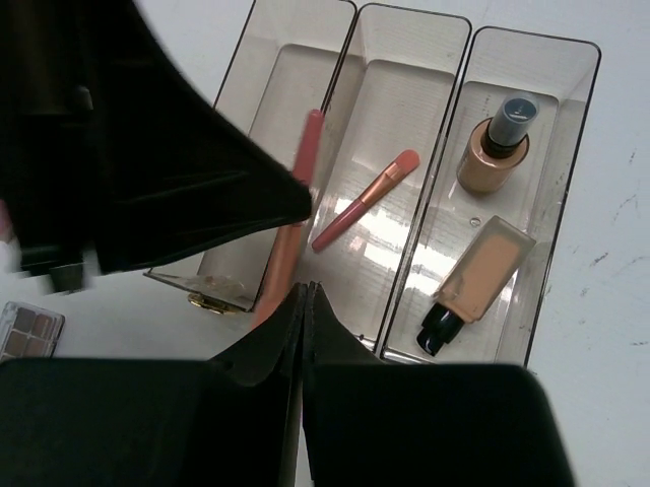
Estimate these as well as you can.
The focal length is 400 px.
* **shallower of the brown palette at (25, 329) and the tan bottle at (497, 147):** the tan bottle
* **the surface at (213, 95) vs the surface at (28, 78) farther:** the surface at (213, 95)
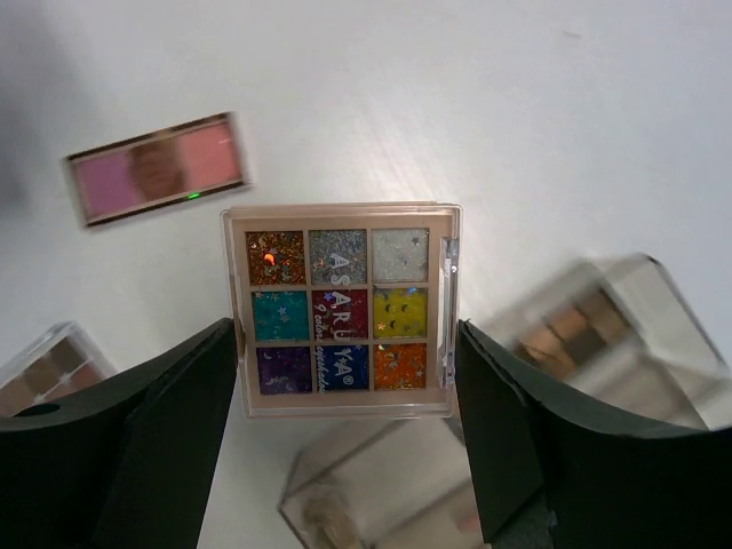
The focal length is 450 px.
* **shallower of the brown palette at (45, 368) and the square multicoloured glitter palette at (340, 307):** the square multicoloured glitter palette
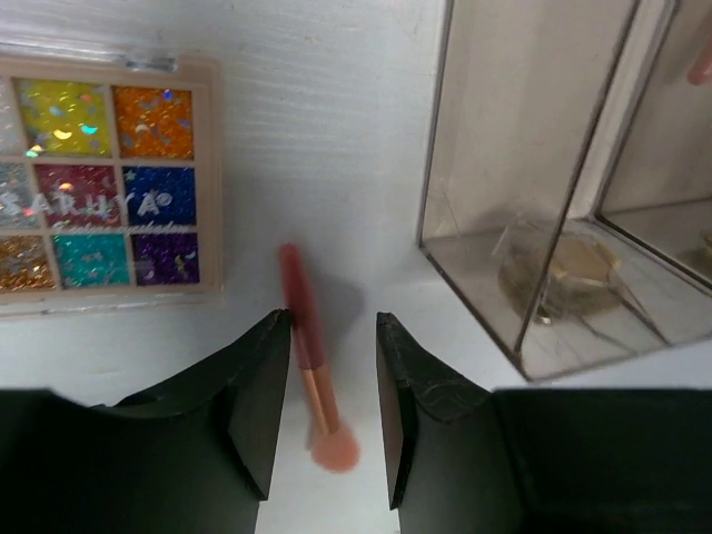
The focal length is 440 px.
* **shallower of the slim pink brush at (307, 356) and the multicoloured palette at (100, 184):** the multicoloured palette
